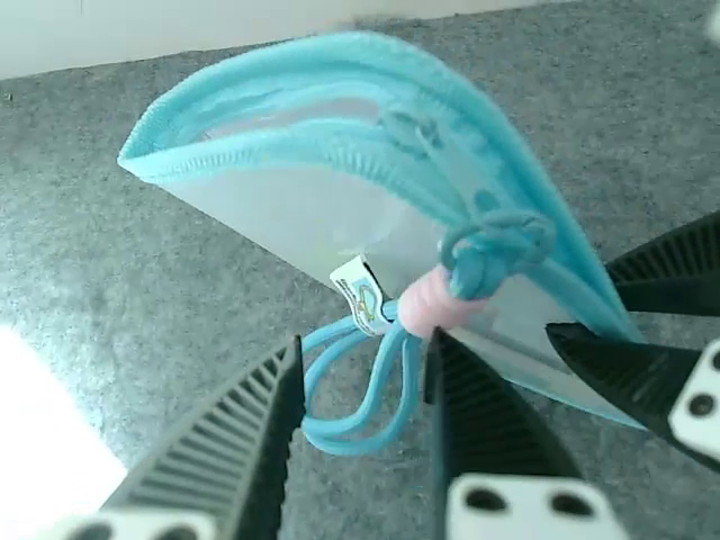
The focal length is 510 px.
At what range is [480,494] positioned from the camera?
0.075m

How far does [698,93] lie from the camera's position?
33.1 cm

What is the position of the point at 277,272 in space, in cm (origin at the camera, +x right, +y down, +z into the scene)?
(-5.1, -0.1, 30.9)

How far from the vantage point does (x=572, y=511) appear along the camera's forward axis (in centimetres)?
7.4

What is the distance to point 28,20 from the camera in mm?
395

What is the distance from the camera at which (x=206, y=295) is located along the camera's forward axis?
12.12 inches

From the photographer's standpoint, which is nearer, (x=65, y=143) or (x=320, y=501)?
(x=320, y=501)

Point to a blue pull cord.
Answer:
(377, 383)

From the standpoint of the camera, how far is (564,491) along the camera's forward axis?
76 millimetres

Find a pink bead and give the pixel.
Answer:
(422, 314)

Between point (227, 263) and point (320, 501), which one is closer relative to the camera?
point (320, 501)

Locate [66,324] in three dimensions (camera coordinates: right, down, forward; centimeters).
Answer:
(-17.7, 3.0, 30.8)

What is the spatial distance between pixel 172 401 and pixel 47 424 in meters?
0.072

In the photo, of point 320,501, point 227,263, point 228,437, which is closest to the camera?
point 228,437

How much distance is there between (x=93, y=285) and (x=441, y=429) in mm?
289

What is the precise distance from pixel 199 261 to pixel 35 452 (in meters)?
0.137

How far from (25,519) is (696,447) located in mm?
308

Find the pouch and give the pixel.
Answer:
(327,215)

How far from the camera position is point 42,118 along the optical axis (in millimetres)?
378

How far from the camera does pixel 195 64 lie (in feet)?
1.253
